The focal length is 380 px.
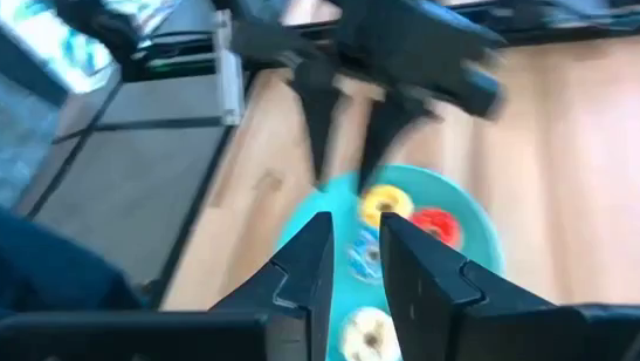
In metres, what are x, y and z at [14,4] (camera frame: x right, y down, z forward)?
(-1.636, -0.944, 2.033)

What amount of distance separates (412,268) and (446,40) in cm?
13.9

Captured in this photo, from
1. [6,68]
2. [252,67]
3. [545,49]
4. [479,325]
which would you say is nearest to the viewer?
[479,325]

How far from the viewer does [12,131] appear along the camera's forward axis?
1.942 meters

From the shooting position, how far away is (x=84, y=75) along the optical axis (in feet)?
7.902

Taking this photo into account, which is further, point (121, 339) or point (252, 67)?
point (252, 67)

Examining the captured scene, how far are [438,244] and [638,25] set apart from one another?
0.487m

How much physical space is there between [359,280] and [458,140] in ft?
0.602

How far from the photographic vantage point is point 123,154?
1.918 metres

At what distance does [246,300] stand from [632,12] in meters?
0.534

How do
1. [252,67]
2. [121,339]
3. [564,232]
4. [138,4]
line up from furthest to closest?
[138,4]
[252,67]
[564,232]
[121,339]

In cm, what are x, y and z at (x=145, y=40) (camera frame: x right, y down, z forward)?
(-29.7, -23.8, 64.6)

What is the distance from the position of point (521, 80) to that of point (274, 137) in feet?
0.980

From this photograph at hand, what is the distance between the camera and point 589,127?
36.6 centimetres

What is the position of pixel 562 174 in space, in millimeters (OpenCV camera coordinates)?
(226, -6, 350)

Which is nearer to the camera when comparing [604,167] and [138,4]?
[604,167]

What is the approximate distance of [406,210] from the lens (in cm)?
35.4

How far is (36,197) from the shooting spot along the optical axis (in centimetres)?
192.7

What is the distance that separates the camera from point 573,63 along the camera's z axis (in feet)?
1.353

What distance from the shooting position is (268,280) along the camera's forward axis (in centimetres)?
6.8

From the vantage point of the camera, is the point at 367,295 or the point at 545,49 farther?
the point at 545,49

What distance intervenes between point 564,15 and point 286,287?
0.495 m

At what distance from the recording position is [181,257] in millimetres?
430
